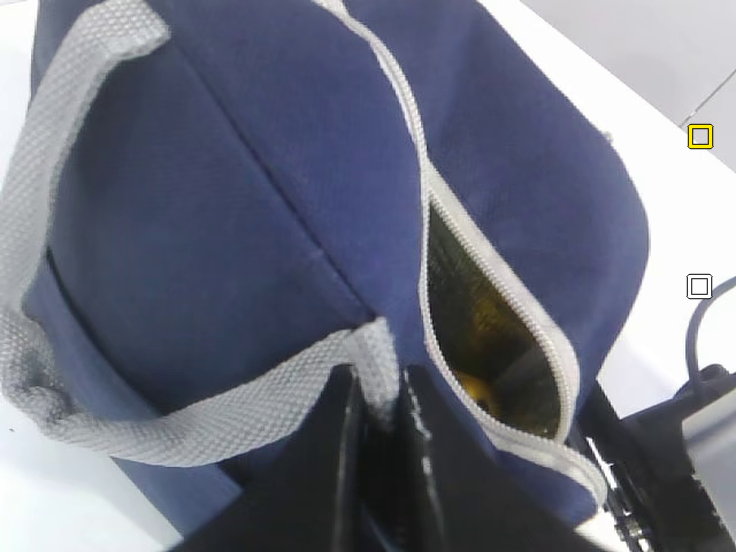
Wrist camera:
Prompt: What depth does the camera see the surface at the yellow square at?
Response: Looks like 76.4 centimetres.

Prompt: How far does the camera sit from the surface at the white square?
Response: About 55.1 centimetres from the camera.

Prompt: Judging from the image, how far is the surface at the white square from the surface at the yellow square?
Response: It comes to 31.2 centimetres.

